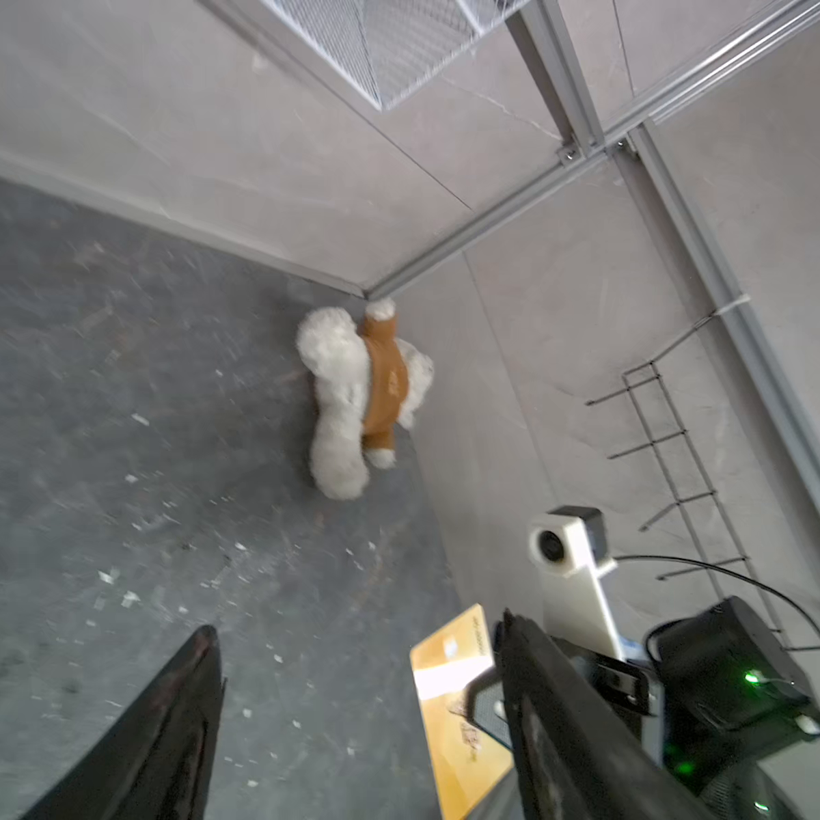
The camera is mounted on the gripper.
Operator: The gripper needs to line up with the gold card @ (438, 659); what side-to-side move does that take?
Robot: Right by 0.038 m
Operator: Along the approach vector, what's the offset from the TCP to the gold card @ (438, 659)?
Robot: 0.096 m
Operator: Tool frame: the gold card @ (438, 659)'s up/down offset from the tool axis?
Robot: Down by 0.141 m
